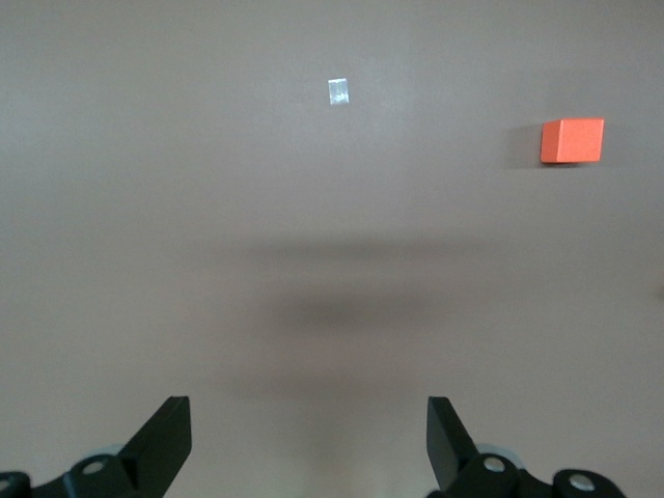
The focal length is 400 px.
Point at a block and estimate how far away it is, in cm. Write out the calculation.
Pixel: (571, 139)
Opposite edges: (572, 118), (572, 162)
Span in the image = 162 - 118 = 44 px
Physical span: about 4.9 cm
Distance = focal length * physical span / span in the image = 400 * 4.9 / 44 = 44.5 cm
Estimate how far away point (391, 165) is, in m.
0.53
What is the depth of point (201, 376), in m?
0.62
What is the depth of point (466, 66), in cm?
49.5
